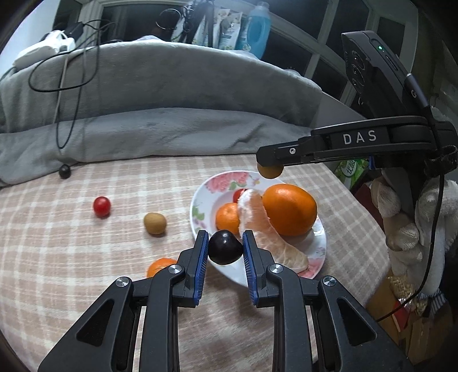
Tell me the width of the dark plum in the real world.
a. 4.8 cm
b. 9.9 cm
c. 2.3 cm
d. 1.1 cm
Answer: c
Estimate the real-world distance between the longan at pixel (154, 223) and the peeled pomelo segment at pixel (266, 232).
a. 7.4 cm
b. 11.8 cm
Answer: b
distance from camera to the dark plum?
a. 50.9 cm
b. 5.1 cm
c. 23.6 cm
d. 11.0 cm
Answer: d
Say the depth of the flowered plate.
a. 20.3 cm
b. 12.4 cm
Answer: a
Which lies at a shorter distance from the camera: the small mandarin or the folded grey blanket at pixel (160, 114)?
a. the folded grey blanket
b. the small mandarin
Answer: b
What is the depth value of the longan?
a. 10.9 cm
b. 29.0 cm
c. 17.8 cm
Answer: c
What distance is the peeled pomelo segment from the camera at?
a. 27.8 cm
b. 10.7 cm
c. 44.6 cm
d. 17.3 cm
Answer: d
